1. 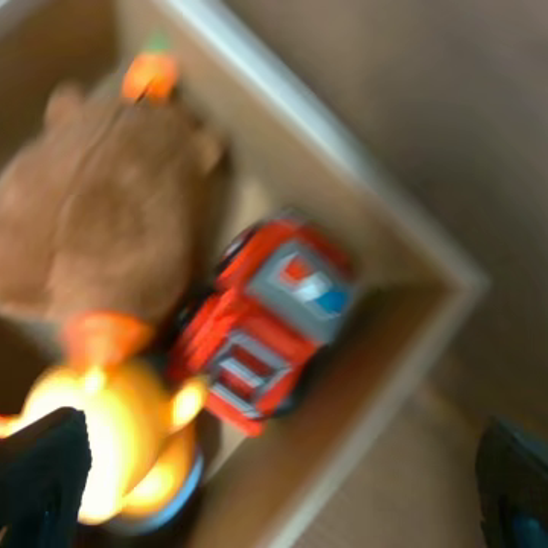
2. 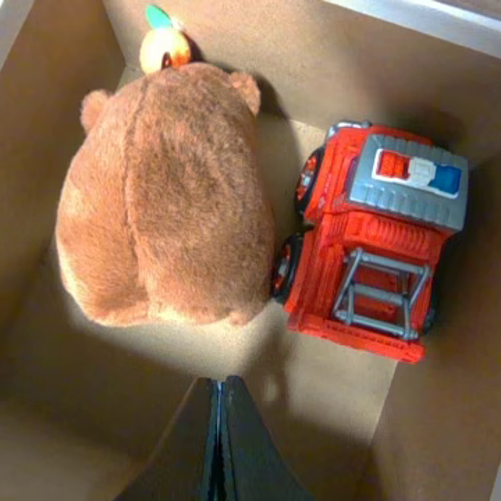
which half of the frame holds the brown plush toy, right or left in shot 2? left
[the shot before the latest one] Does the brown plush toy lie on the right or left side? left
